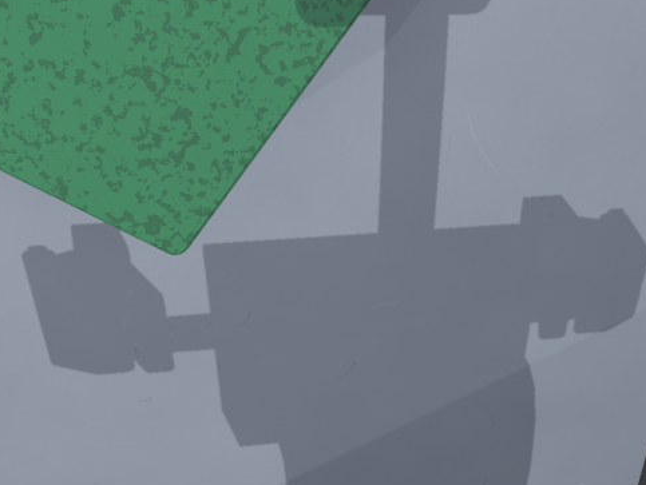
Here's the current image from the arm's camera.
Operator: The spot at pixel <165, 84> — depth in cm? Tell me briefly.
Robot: About 15.6 cm from the camera.
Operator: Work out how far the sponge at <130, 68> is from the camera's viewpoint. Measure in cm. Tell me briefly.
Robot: Roughly 15.3 cm from the viewpoint.
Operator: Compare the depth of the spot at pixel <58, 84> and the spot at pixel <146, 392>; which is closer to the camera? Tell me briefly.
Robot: the spot at pixel <58, 84>
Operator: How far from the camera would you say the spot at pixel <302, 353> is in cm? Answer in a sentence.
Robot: I'd estimate 24.7 cm.
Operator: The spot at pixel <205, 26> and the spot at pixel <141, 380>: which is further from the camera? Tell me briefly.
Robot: The spot at pixel <141, 380>, by depth.
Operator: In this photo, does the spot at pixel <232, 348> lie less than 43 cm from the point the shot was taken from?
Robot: yes
